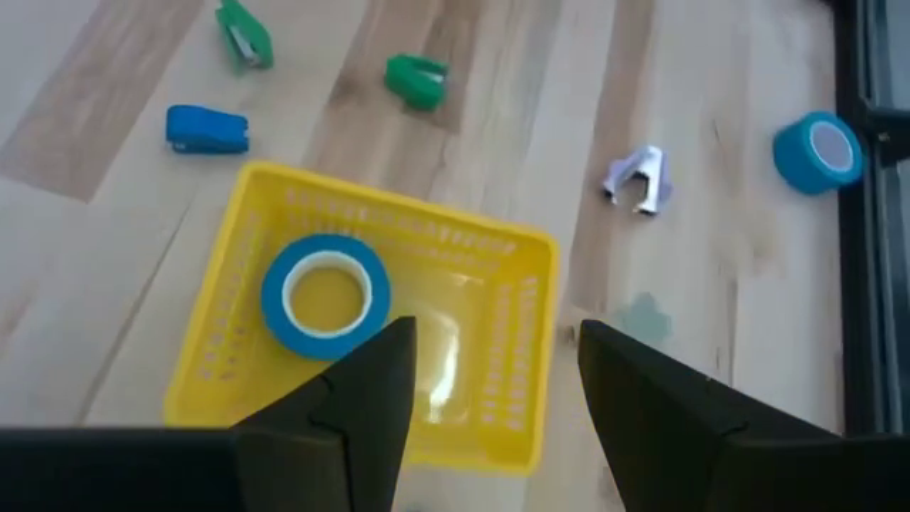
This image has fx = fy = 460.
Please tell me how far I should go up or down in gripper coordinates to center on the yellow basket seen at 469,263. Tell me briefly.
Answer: Go 38mm down.
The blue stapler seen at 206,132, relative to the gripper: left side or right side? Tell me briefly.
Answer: Should be left.
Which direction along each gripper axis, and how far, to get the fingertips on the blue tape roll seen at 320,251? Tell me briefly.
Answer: Shift 78mm to the left, 21mm down and 120mm forward.
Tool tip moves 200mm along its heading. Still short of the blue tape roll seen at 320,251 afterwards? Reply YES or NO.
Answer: NO.
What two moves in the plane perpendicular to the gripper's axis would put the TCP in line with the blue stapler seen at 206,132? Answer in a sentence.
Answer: It's 139mm to the left and 33mm up in the gripper's frame.
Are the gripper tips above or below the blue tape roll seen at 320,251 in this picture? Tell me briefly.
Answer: In the picture, the gripper tips are below the blue tape roll seen at 320,251.
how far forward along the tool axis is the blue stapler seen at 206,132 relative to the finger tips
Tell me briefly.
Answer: About 149mm.
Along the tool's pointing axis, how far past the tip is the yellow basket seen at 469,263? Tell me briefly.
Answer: Around 146mm forward.
